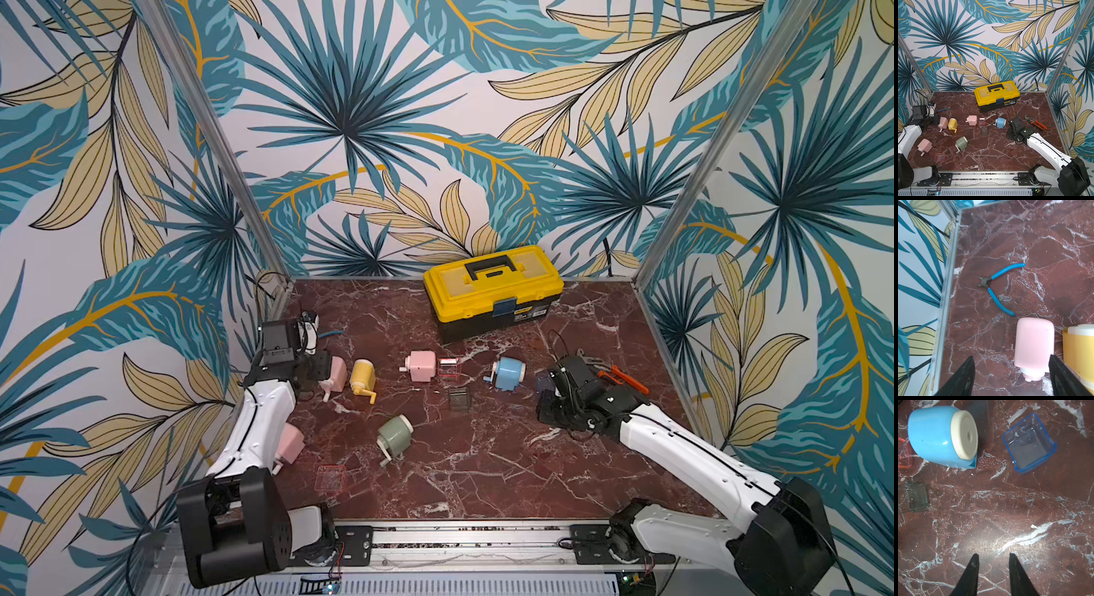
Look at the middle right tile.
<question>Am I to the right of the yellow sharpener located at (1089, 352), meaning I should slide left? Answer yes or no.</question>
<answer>No.</answer>
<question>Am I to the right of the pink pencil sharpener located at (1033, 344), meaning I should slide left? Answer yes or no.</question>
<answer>No.</answer>
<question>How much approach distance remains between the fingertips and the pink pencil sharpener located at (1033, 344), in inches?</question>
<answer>About 1.7 inches.</answer>
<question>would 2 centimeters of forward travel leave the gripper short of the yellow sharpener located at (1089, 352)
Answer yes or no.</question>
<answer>Yes.</answer>
